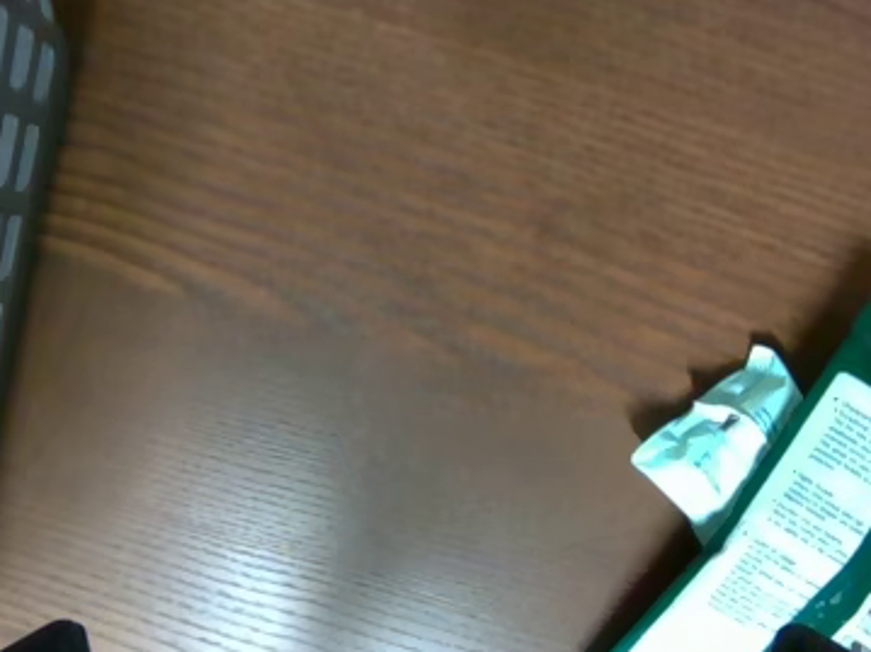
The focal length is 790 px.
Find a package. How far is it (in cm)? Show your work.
Position in the image: (697, 459)
Endpoints: (669, 497), (793, 389)
Size in the image = sqrt((793 - 669)^2 + (497 - 389)^2) = 164 px
True size ≈ 7.4 cm
Depth = focal length * true size / size in the image = 790 * 7.4 / 164 = 35.6 cm
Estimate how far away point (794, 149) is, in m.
0.362
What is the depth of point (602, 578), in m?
0.390
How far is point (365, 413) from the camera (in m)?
0.378
